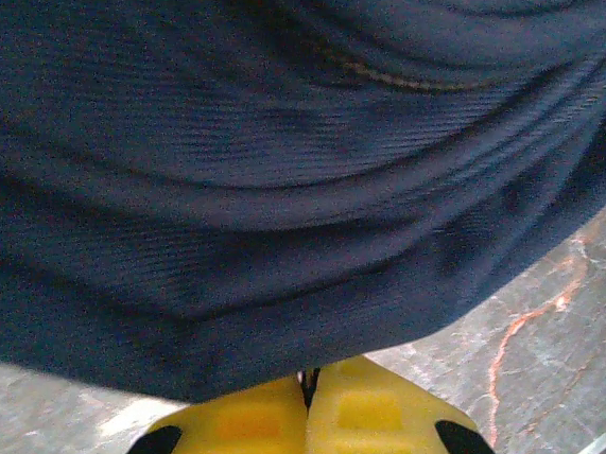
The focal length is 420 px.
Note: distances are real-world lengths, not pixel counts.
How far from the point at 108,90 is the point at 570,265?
0.630 ft

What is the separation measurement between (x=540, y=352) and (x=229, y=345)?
170 millimetres

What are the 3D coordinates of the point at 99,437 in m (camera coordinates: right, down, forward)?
(-0.070, 0.073, 0.144)

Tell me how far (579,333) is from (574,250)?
0.040 m

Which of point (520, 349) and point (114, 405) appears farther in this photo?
point (520, 349)

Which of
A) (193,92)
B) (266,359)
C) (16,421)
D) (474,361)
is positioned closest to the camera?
(266,359)

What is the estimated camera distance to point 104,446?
145 millimetres

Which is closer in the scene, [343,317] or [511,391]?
[343,317]

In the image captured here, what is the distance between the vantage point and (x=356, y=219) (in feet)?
0.249

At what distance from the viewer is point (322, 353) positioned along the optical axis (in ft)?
0.239

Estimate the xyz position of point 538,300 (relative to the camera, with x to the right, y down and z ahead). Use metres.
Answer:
(0.103, 0.032, 0.182)

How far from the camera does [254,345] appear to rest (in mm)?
70

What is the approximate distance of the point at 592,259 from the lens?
186 millimetres

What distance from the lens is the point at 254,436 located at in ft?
0.204

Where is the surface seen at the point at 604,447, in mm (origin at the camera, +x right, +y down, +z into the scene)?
(148, 108, 204)

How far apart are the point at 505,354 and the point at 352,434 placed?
0.484 feet

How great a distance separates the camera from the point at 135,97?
96 mm

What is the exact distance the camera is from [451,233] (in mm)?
82

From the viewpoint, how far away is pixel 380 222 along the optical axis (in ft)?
0.250

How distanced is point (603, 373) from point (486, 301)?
7.9 centimetres

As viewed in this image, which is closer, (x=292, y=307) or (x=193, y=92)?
(x=292, y=307)

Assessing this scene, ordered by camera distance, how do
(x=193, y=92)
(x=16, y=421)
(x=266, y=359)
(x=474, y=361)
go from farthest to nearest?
1. (x=474, y=361)
2. (x=16, y=421)
3. (x=193, y=92)
4. (x=266, y=359)

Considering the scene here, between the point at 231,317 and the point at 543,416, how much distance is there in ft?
0.610
